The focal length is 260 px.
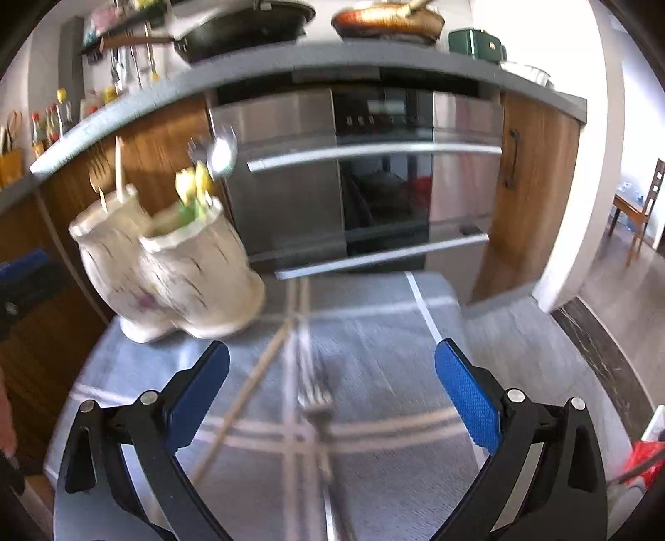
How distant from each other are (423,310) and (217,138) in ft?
0.831

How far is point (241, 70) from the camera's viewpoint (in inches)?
10.55

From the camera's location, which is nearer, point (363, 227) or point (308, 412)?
point (308, 412)

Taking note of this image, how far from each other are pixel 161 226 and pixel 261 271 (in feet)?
1.036

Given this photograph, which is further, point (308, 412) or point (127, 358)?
point (127, 358)

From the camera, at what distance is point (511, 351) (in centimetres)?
68.2

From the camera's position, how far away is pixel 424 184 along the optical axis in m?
0.470

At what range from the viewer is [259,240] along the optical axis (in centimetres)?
47.7

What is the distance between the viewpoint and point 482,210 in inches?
20.94

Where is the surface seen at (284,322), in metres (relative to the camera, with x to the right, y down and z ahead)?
(-0.044, 0.048, 0.245)

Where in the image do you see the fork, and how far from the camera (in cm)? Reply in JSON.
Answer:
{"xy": [317, 406], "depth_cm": 17.5}

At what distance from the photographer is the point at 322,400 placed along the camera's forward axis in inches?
7.03

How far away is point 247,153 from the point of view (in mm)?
375

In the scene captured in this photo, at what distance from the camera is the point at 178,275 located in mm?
172

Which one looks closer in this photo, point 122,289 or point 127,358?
point 122,289

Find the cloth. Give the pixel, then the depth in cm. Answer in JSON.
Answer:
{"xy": [395, 366], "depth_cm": 19.4}

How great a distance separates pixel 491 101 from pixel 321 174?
44.9cm

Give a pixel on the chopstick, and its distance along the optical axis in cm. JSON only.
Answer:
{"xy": [245, 391], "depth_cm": 18.8}

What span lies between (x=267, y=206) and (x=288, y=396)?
345mm

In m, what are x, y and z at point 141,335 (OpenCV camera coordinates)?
(-0.199, 0.066, 0.212)
